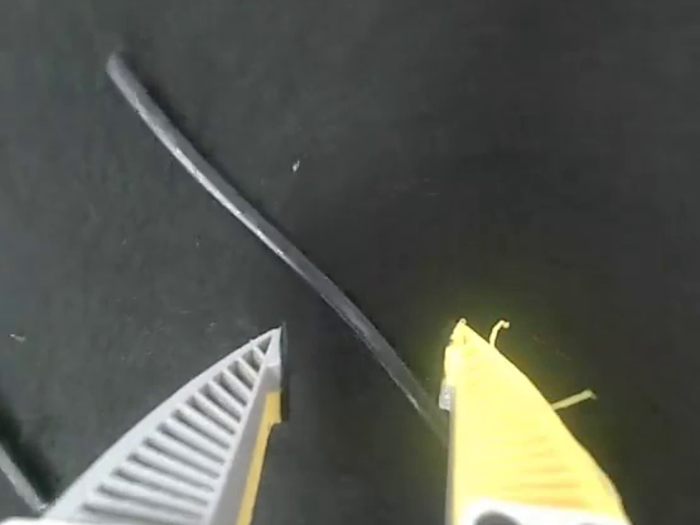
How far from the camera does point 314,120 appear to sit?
0.151 meters

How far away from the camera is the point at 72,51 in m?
0.145

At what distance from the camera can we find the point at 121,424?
0.142m

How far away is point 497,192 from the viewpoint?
6.17 inches

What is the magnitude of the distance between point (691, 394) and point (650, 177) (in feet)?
0.202

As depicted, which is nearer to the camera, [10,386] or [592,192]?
[10,386]

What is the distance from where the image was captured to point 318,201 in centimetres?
15.0

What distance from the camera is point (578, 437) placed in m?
0.157

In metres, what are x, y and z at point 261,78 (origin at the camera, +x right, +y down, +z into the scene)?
(-0.023, -0.048, 0.150)

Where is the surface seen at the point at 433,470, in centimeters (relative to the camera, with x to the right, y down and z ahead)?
(2.2, 5.5, 15.1)

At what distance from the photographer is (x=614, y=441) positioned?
0.518 feet

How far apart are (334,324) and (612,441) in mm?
83

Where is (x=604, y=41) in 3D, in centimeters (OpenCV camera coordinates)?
(7.1, -6.2, 16.3)

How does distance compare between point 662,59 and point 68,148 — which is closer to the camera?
point 68,148

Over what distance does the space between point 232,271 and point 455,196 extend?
0.206 ft

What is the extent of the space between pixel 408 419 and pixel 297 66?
97mm

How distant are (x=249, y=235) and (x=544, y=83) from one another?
0.298 feet

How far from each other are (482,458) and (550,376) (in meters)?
0.073

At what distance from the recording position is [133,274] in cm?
14.4

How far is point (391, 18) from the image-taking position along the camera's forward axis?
0.156 meters
